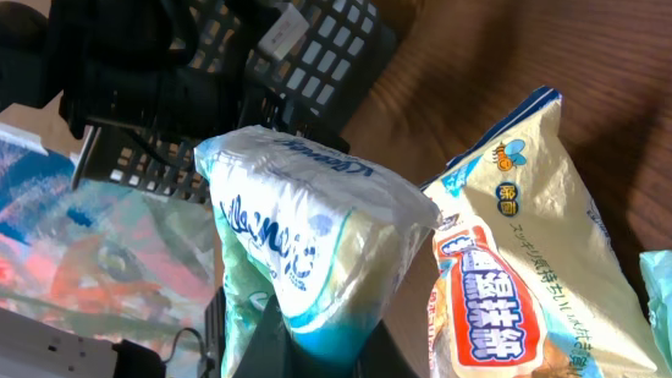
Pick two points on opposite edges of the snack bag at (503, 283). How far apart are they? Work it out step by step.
Real size ≈ 10.2 cm
Endpoints: (429, 313), (608, 242)
Apparent size = √((608 - 429)² + (313 - 242)²) = 193 px
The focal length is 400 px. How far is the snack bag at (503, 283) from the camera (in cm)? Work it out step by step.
Depth = focal length × real size / apparent size = 400 × 10.2 / 193 = 21.1 cm
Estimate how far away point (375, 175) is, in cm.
8.7
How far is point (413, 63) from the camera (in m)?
0.46
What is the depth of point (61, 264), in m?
0.98
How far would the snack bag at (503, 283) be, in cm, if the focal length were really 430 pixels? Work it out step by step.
Depth = focal length × real size / apparent size = 430 × 10.2 / 193 = 22.7 cm
